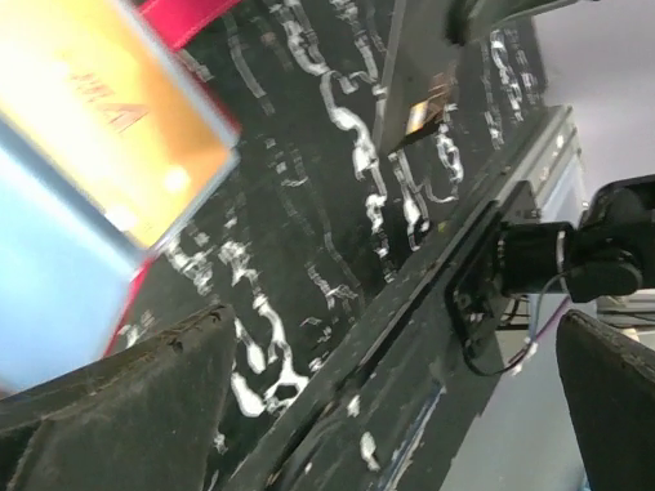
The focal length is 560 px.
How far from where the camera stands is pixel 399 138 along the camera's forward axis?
0.200 meters

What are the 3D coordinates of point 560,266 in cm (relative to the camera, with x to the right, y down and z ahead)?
(18.7, 1.7, 42.7)

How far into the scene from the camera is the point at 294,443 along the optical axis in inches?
11.61

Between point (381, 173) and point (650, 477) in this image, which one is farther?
point (381, 173)

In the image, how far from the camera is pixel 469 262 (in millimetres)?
438

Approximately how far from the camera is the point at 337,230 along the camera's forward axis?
0.324 meters

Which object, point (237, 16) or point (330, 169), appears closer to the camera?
point (237, 16)

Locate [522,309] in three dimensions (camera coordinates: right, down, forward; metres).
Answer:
(0.187, 0.062, 0.513)

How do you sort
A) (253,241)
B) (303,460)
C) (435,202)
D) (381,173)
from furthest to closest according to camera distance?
(435,202) → (381,173) → (303,460) → (253,241)

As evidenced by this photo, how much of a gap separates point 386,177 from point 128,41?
0.627 ft

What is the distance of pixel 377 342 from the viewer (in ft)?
1.155

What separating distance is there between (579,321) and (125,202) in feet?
0.520

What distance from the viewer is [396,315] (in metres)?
0.370

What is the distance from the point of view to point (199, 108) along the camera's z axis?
231 millimetres

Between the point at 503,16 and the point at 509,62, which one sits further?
the point at 509,62

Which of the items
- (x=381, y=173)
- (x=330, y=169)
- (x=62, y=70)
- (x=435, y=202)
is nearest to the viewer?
(x=62, y=70)

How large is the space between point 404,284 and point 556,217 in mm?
328

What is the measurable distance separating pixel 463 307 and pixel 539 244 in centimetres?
8.7

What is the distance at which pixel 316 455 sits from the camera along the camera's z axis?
307 mm

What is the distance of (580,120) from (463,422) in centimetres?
43.5

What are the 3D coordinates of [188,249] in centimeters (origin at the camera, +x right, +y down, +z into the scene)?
(-5.8, 0.2, 24.9)

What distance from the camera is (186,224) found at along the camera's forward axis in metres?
0.249

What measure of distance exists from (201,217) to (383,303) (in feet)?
0.473
